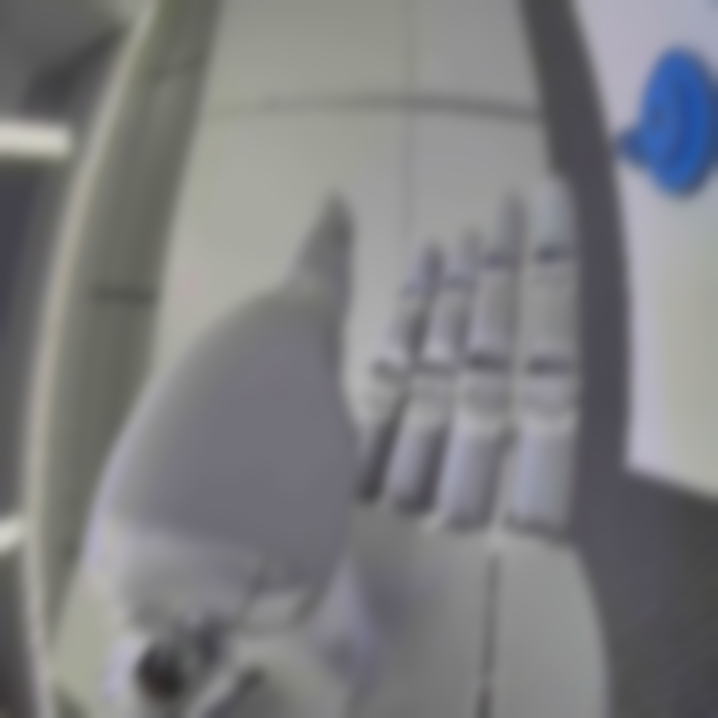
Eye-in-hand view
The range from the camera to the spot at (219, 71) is 35.3 in.
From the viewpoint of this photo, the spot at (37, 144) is 25.9 in away.
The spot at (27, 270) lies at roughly 33.2 in from the camera.
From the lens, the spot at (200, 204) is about 35.6 in away.
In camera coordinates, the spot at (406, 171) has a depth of 32.4 in.
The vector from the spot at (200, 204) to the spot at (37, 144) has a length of 25.3 in.
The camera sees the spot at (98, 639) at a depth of 24.0 in.
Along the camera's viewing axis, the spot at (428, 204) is 32.2 in out.
